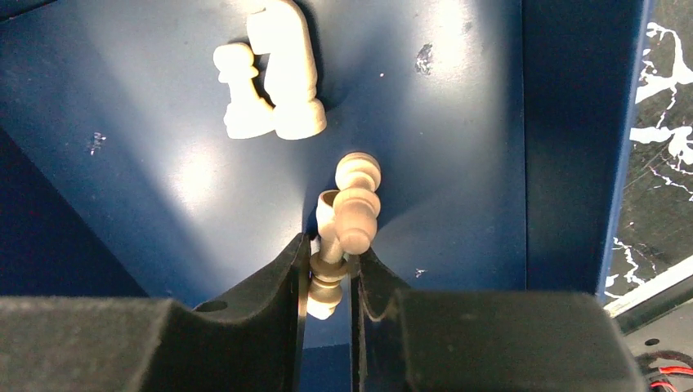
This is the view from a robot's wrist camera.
what is distance of the surface at 51,251 to the camera
Roughly is fine. Write numbers in words.
One hundred thirty-eight millimetres.
Distance of the surface at 476,153 from the lens? Roughly is fine. Write numbers in words.
One hundred twenty-seven millimetres.
What is the depth value of the surface at 253,72? Roughly is fine. Write numbers in words.
One hundred eight millimetres.
how far is the surface at 538,47 from the surface at 72,183 in real life
Roughly is fine. Write numbers in words.
One hundred seventy-four millimetres.
Checking: how far is the surface at 538,47 from my camera right now? Roughly is fine. Write numbers in words.
Ninety-four millimetres.
